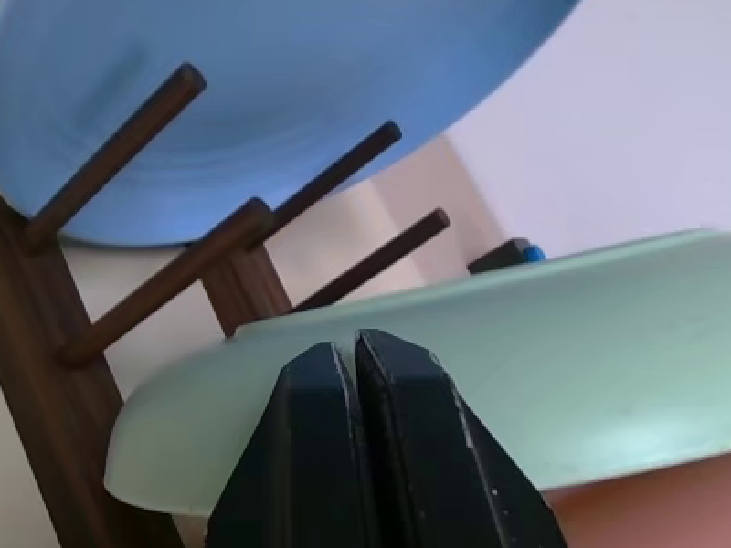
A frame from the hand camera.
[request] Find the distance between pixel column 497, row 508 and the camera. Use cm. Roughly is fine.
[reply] 6 cm
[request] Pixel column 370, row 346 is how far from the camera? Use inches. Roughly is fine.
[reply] 4 in
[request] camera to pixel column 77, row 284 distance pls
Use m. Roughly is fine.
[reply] 0.23 m
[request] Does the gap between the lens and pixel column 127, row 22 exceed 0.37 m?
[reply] nope
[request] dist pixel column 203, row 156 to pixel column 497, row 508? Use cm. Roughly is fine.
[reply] 21 cm
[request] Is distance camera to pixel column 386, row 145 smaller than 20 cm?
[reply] nope
